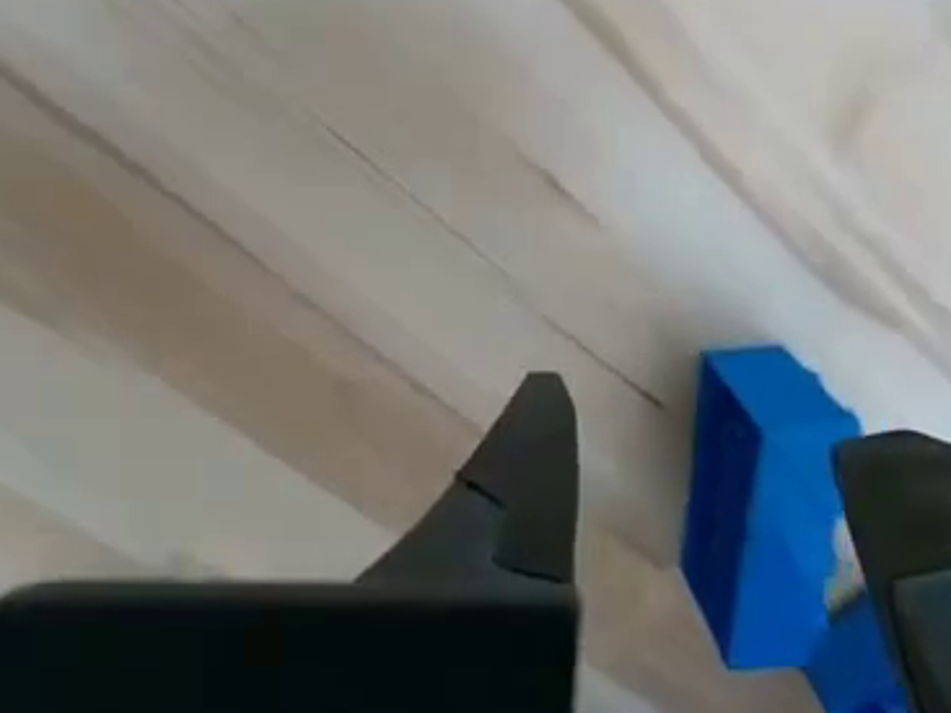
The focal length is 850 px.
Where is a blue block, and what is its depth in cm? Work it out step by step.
Position in the image: (760, 496)
Endpoints: (754, 667), (783, 349)
Apparent size = sqrt((783 - 754)^2 + (667 - 349)^2) = 319 px
True size: about 6.8 cm
Distance = focal length * true size / apparent size = 850 * 6.8 / 319 = 18.1 cm
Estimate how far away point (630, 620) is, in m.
0.22
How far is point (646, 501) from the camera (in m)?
0.20
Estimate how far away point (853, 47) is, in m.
0.16
